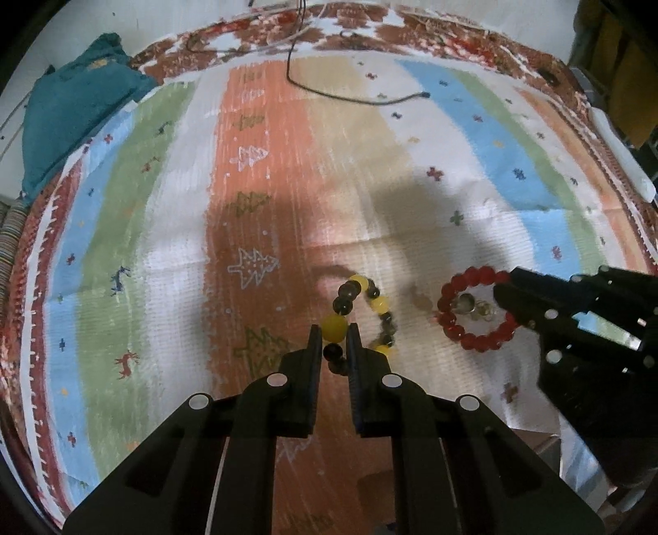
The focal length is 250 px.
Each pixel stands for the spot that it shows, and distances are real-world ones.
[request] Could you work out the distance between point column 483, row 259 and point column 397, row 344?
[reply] 11.7 cm
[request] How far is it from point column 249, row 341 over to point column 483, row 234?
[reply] 23.0 cm
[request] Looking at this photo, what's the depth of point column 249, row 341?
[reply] 17.4 cm
